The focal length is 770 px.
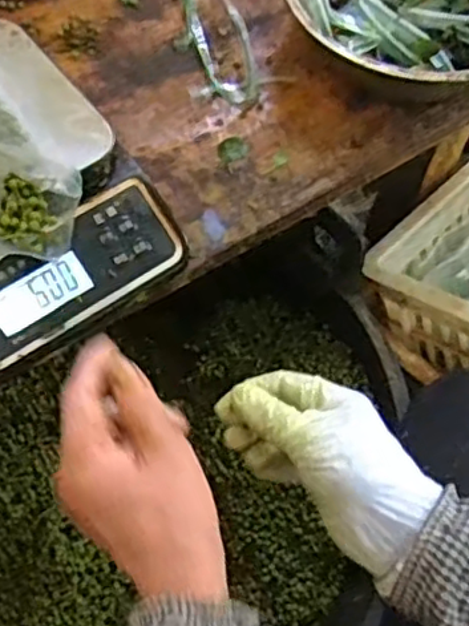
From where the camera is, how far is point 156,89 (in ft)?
1.879

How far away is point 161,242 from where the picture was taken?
0.481 meters

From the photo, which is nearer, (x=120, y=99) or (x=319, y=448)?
(x=319, y=448)

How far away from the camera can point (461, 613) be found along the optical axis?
36.0 centimetres

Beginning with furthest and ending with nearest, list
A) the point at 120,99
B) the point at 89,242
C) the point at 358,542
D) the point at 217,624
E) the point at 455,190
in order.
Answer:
the point at 455,190 > the point at 120,99 > the point at 89,242 > the point at 358,542 > the point at 217,624

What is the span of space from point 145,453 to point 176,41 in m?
0.358

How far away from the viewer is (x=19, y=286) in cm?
45.3

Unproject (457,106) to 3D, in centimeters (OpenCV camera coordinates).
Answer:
(16.1, -14.8, 57.3)

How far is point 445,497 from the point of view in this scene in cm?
37.9

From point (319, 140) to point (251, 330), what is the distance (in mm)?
186

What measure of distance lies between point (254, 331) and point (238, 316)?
0.022 meters

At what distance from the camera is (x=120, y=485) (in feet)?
1.123

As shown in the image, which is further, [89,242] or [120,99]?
[120,99]

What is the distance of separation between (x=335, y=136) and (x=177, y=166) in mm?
114

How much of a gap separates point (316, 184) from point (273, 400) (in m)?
0.176

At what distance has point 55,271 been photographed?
0.461 m

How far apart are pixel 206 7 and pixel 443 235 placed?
28.6cm

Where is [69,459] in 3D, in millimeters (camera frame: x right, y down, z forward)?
(-77, 68, 354)

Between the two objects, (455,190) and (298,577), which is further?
(455,190)

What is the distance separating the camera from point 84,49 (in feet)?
1.926

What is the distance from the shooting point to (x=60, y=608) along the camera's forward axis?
0.587m

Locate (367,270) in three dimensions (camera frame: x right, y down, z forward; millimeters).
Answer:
(111, -35, 651)

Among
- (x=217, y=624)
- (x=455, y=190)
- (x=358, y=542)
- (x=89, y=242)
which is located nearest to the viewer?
(x=217, y=624)
